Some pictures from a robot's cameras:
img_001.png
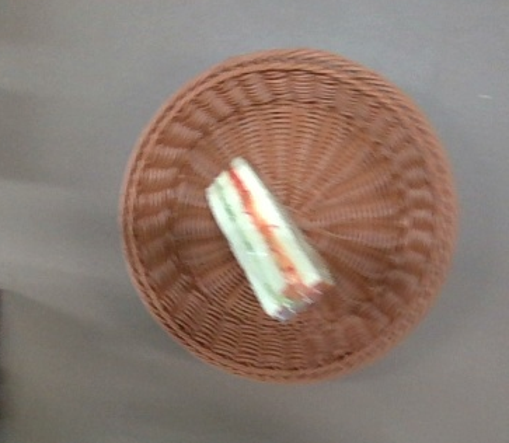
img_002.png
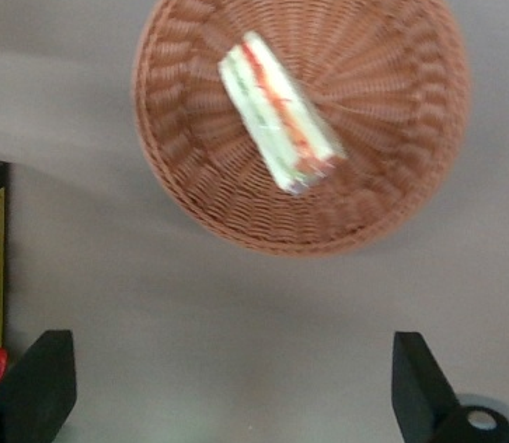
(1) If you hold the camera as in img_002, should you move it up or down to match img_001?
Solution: up
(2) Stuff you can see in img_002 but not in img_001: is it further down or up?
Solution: down
